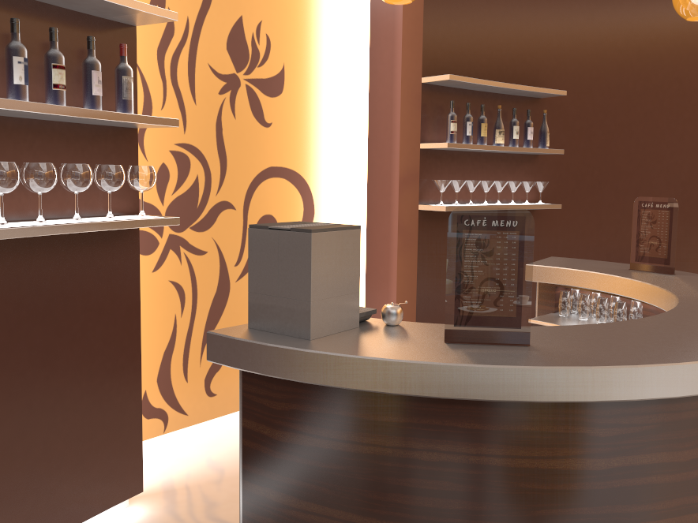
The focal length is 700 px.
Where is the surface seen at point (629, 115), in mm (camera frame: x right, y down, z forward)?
(2418, -1258, 5944)

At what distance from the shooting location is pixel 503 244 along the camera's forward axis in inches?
82.3

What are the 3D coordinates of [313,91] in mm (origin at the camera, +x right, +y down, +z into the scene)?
(-253, -1232, 5040)

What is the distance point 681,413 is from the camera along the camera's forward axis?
201cm

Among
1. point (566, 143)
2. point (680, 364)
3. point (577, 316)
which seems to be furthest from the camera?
point (566, 143)

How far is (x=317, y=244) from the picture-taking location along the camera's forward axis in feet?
6.98

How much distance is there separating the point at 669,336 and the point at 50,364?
2319mm

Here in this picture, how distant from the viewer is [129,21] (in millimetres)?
3000

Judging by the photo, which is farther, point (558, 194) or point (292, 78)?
point (558, 194)

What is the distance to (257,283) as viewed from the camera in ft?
7.42

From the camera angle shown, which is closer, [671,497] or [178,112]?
[671,497]

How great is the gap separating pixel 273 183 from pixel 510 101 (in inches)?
76.7

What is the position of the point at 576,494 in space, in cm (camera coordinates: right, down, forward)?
(64, 66, 198)

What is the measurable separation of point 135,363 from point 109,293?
372 mm

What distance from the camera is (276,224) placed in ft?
7.51

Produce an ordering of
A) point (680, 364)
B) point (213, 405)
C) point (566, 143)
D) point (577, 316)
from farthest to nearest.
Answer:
point (566, 143), point (213, 405), point (577, 316), point (680, 364)

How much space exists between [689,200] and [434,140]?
2883mm

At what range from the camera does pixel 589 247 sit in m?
5.93

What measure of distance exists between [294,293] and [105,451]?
1.52 m

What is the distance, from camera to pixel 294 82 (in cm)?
489

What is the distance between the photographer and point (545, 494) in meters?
1.97

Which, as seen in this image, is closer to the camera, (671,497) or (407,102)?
(671,497)

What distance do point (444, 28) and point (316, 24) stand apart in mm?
916
